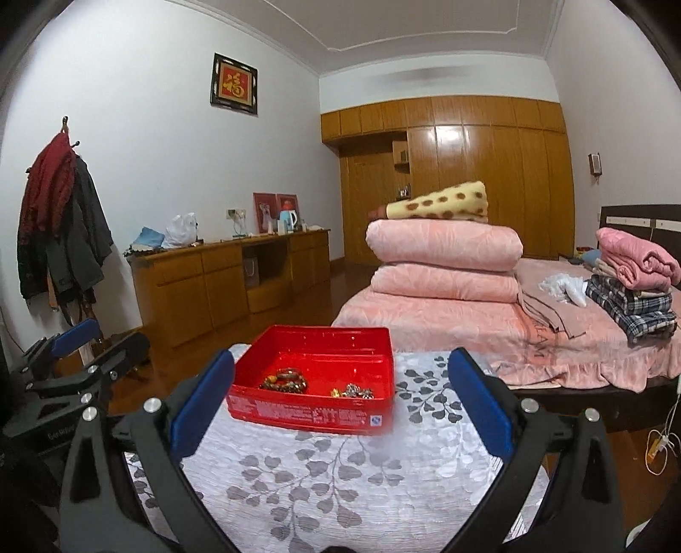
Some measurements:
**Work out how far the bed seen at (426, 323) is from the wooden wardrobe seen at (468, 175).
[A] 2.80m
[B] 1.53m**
A

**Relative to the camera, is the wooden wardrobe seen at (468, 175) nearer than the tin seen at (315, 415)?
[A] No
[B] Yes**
A

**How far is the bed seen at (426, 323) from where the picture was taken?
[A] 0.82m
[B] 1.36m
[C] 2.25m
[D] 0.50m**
A

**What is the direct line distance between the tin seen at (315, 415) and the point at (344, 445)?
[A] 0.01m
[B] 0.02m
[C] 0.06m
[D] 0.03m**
C

